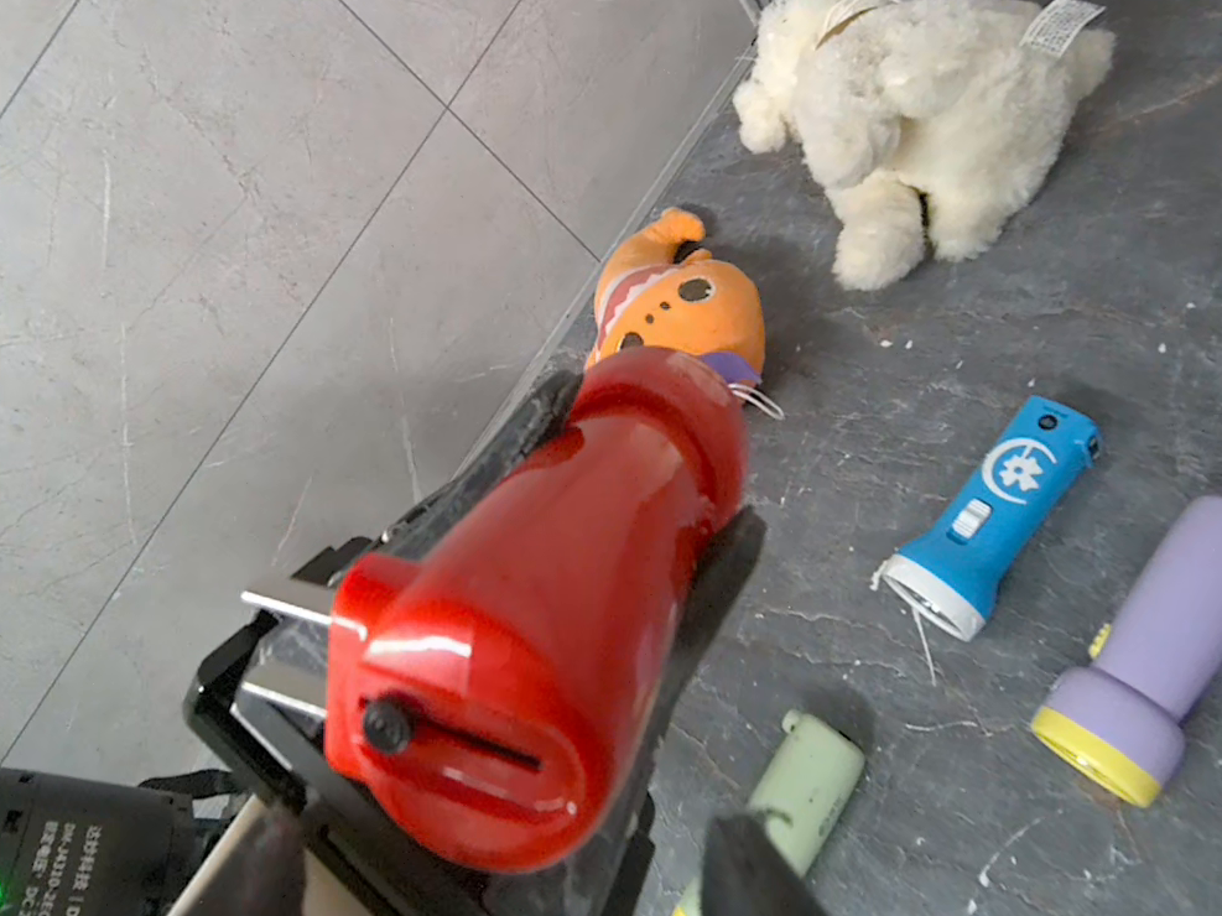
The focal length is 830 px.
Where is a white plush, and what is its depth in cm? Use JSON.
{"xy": [931, 112], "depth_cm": 45.9}
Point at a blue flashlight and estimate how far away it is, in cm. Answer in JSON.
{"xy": [947, 571], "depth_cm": 39.2}
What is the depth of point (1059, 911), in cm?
34.7
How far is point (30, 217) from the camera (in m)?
0.580
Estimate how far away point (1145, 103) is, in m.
0.473
